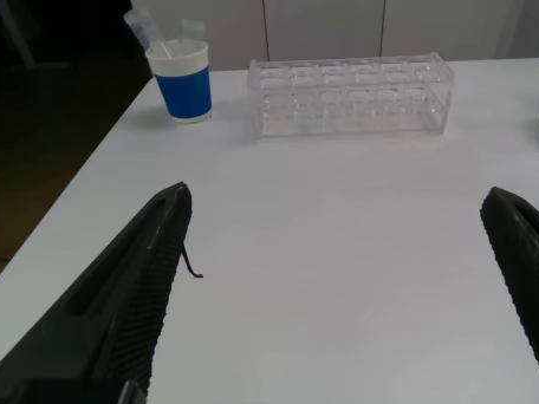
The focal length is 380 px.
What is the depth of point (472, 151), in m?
0.438
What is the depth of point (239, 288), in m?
0.306
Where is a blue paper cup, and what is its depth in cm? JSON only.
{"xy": [182, 72], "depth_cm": 47.0}
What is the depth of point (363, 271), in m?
0.314
